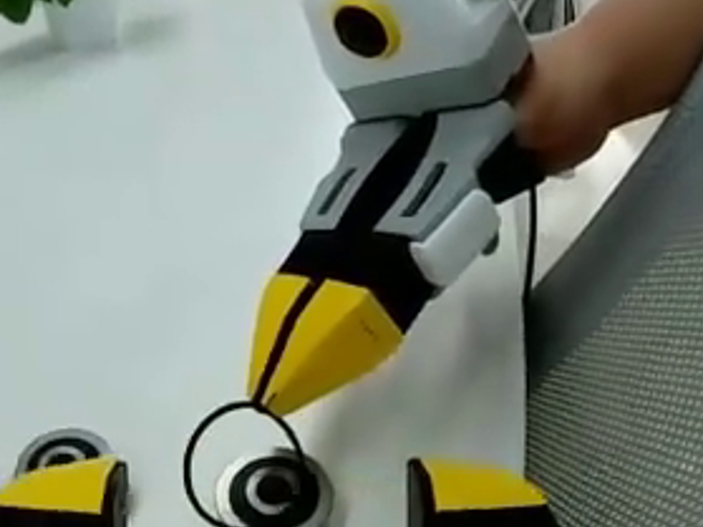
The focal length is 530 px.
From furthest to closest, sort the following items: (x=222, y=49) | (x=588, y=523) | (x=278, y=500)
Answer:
(x=222, y=49) → (x=588, y=523) → (x=278, y=500)

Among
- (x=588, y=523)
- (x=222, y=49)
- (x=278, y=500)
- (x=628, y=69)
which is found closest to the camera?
(x=278, y=500)

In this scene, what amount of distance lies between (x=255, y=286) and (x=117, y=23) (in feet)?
2.17

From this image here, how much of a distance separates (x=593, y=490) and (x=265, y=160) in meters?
0.33

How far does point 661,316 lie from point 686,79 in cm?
12.1

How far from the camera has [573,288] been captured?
0.28 metres

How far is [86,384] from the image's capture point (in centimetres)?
22.1

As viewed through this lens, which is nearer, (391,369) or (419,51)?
(419,51)

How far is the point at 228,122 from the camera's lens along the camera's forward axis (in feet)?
1.53

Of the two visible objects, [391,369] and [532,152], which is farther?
[391,369]

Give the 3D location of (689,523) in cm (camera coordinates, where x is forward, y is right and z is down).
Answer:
(15.5, 13.0, 10.0)

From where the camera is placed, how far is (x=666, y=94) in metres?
0.23

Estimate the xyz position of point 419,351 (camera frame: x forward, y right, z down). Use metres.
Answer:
(0.259, 0.034, 0.043)

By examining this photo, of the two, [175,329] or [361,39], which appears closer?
[361,39]

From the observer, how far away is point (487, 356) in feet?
0.85

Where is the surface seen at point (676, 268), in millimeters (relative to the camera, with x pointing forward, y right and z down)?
(219, 154, 5)

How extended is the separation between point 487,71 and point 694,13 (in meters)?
0.14

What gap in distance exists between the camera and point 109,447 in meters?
0.18

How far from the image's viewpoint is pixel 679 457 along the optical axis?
0.18 metres

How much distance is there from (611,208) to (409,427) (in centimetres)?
15.3

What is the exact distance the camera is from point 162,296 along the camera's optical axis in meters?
0.28

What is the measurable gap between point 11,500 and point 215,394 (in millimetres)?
149

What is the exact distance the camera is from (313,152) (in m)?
0.42
